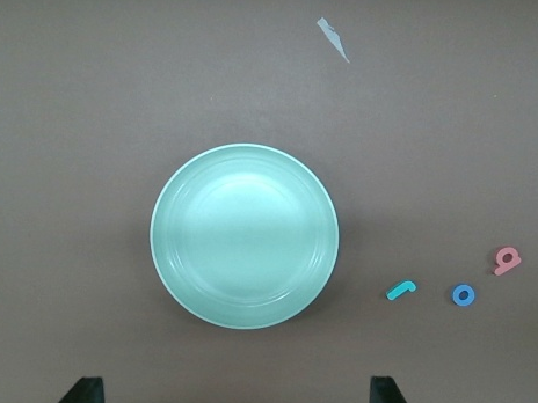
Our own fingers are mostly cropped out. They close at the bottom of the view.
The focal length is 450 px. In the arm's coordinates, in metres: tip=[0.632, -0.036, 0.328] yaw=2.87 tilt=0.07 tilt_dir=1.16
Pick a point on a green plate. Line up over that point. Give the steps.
Green plate: at (244, 228)
Where the gripper would land: (260, 226)
Error right in the picture ≈ -0.018 m
Error up in the picture ≈ -0.002 m
Picture right, in the arm's axes = (cos(yaw), sin(yaw)) = (cos(2.87), sin(2.87)) = (-0.963, 0.268)
Picture up, in the arm's axes = (-sin(yaw), cos(yaw)) = (-0.268, -0.963)
Move = error right * picture right + error up * picture up = -0.018 * (-0.963, 0.268) + (-0.002) * (-0.268, -0.963) = (0.018, -0.003) m
Goal = tip + move = (0.632, -0.036) + (0.018, -0.003) = (0.650, -0.039) m
Length of the move = sqrt(0.018^2 + (-0.003)^2) = 0.018 m
Lined up before the move (within 0.02 m)? 0.018 < 0.02, so yes
